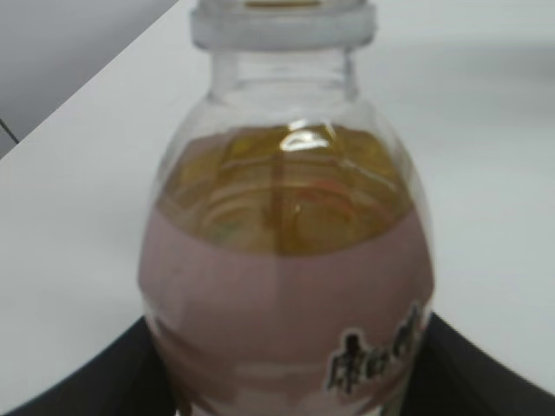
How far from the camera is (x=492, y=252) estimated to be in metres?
0.24

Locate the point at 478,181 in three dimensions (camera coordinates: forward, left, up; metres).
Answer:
(0.279, -0.130, 0.008)

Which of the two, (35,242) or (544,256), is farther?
(35,242)

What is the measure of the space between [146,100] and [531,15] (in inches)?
14.72

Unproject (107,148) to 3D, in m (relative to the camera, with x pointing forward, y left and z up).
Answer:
(0.389, 0.154, 0.041)

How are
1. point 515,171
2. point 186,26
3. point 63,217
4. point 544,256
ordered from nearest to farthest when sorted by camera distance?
1. point 544,256
2. point 515,171
3. point 63,217
4. point 186,26

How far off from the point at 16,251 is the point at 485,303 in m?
0.32

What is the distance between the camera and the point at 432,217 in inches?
10.55

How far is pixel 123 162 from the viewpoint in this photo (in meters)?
0.37

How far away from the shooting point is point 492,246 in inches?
9.67

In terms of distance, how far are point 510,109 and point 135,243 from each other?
29.0 cm

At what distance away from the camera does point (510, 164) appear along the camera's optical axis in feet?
0.93

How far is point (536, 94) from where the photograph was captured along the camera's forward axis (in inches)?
12.73

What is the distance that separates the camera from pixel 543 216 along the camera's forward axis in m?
0.25

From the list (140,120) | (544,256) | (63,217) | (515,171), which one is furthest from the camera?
(140,120)

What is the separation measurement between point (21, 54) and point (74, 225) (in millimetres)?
290

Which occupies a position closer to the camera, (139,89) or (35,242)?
(35,242)

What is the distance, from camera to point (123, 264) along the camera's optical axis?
11.52 inches

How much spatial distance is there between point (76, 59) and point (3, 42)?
0.272ft

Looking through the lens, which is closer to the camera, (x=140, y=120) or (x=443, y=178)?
(x=443, y=178)

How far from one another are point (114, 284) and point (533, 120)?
31.0 centimetres

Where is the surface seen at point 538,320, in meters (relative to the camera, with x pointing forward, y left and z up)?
(0.213, -0.130, -0.063)

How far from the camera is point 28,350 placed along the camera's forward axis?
26.1 centimetres
